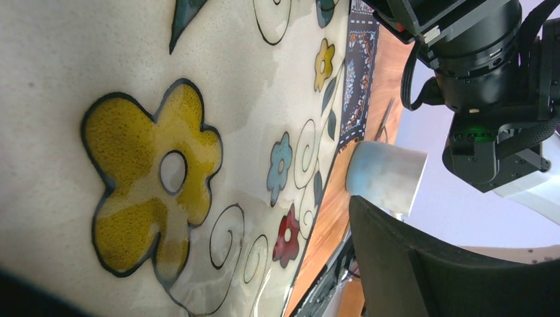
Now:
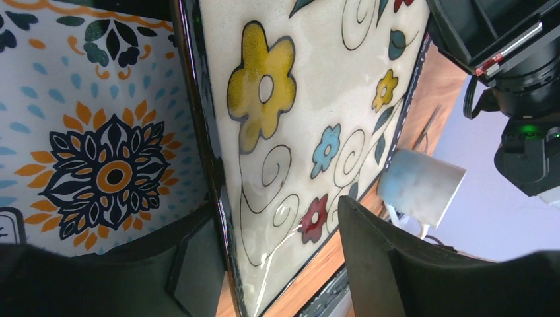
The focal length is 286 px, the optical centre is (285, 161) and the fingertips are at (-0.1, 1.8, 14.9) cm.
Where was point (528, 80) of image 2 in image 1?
[476, 61]
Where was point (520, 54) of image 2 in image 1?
[466, 17]
